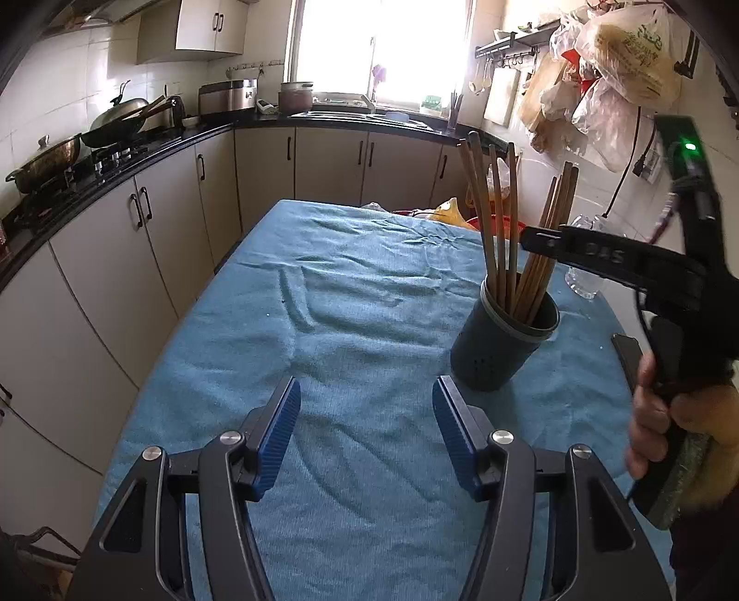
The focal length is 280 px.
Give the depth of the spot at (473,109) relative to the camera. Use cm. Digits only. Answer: 138.9
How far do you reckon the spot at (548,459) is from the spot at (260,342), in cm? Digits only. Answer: 27.0
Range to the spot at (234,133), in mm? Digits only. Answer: 1195
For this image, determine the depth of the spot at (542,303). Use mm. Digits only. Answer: 246
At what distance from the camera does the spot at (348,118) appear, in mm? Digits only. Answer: 1221
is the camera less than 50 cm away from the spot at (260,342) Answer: yes
